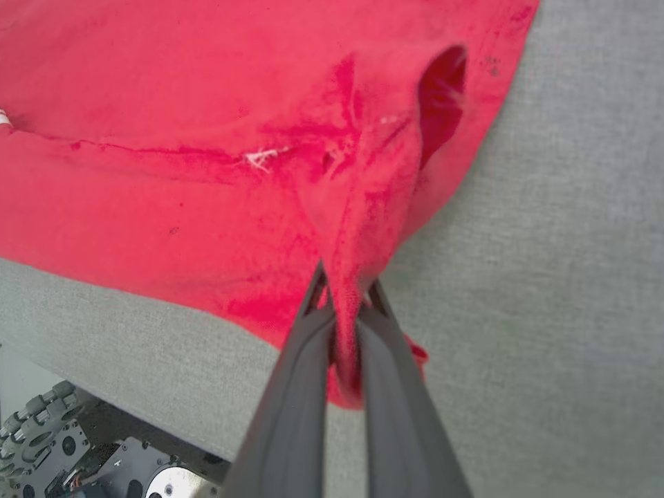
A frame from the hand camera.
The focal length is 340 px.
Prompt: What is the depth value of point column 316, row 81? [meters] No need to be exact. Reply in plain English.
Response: The distance from the camera to point column 316, row 81 is 0.17 meters.

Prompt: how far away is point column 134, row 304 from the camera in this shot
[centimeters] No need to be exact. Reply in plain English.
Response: From the lens, point column 134, row 304 is about 20 centimeters away.

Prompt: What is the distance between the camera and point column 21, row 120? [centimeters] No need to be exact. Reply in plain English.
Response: Point column 21, row 120 is at a depth of 24 centimeters.

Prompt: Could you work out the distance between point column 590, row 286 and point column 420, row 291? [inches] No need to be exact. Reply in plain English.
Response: The straight-line distance between point column 590, row 286 and point column 420, row 291 is 3 inches.

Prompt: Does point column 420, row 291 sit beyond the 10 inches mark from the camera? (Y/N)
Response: N.

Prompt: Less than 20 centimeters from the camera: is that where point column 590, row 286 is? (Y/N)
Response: Y.

